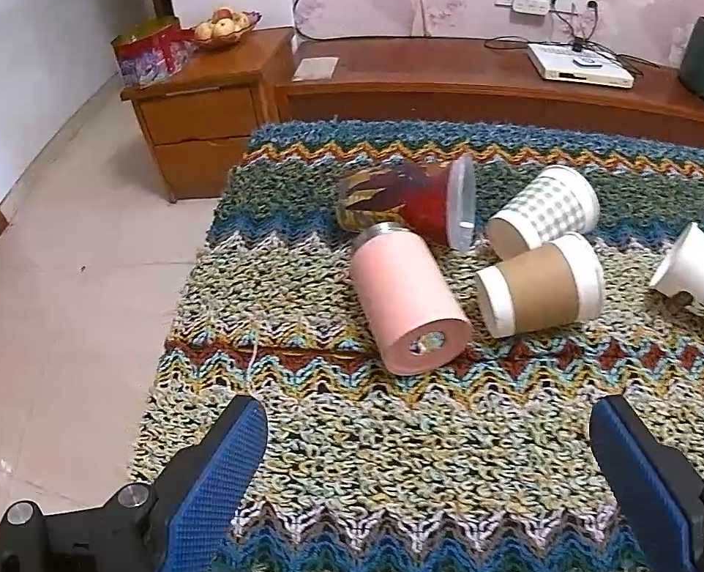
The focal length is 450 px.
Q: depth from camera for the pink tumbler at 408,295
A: 11.7 inches, roughly.
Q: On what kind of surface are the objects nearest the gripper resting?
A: They are resting on a thick, multicoloured knitted cloth with zigzag bands.
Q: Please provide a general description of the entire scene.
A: Several cups and a pink cylindrical container lie on their sides on a colourful knitted cloth, in front of an open gripper with blue pads. Behind them are wooden furniture with drawers, a basket of round fruit, and a white electronic device with cables. A pale tiled floor is visible on the left.
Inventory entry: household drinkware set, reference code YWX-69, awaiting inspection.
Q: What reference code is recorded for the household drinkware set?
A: The recorded reference code is YWX-69.
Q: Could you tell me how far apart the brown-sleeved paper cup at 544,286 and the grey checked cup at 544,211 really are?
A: They're about 3.2 inches apart.
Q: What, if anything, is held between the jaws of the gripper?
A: Nothing
